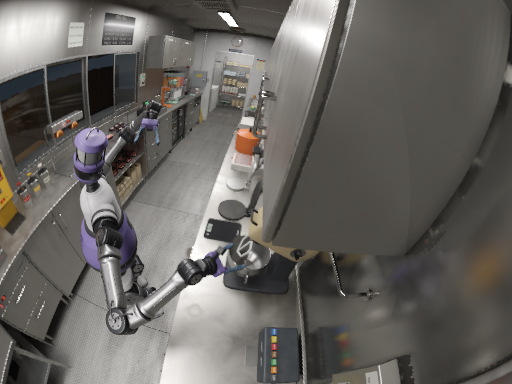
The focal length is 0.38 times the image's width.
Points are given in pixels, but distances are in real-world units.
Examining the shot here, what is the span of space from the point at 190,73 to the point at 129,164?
379.4cm

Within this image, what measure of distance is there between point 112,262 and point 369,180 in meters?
0.787

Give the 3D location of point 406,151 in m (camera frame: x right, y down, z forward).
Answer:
(0.198, -0.053, 0.201)

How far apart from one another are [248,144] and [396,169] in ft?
6.007

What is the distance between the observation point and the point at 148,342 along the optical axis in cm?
112.5

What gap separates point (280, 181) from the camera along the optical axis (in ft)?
0.840

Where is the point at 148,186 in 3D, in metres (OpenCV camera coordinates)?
(-1.628, -0.083, 2.663)

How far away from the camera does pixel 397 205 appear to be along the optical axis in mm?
256

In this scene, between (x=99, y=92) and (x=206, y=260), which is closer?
(x=206, y=260)

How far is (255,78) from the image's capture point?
466.2cm

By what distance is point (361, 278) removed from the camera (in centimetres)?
47.7

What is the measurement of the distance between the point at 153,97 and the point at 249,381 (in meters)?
4.224

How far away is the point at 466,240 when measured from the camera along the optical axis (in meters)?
0.190

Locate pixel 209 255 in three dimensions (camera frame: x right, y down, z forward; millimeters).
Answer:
(-161, 220, 641)

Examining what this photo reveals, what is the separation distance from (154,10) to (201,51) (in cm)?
243.7

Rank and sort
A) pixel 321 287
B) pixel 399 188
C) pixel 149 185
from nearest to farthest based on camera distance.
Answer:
pixel 399 188
pixel 321 287
pixel 149 185

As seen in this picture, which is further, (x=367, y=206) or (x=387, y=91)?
(x=367, y=206)

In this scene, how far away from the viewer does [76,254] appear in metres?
1.216

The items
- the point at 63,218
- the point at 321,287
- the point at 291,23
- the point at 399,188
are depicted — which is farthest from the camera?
the point at 63,218

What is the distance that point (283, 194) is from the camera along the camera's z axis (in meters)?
0.254

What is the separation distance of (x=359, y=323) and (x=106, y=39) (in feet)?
10.665

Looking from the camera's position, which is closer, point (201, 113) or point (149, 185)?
point (149, 185)

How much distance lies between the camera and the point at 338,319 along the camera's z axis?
514 millimetres
